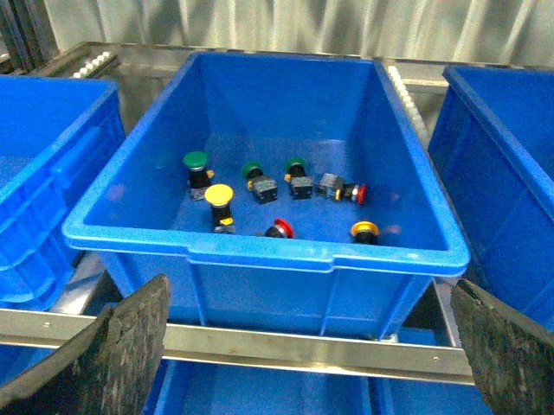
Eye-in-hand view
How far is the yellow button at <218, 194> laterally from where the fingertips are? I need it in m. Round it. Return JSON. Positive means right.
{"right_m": -0.10}
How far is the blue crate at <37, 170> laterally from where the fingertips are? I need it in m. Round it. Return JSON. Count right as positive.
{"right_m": -0.27}
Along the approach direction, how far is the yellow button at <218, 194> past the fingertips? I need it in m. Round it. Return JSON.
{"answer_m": 0.39}
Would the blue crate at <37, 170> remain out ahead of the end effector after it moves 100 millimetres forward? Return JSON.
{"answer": true}
